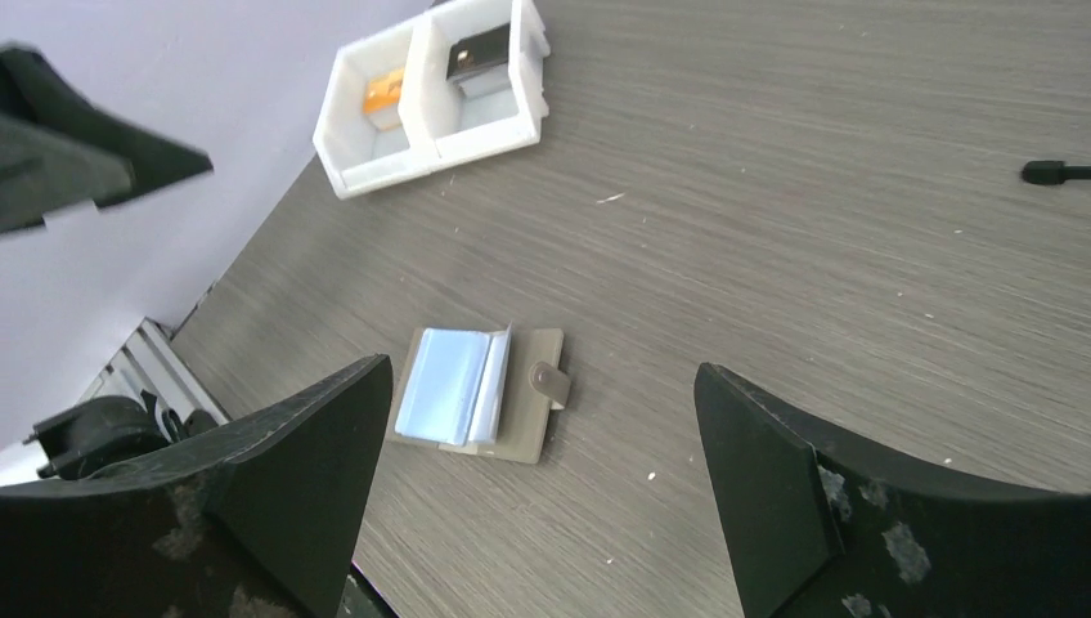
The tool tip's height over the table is 260 mm.
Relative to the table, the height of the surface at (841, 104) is 0 mm.
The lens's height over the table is 388 mm.
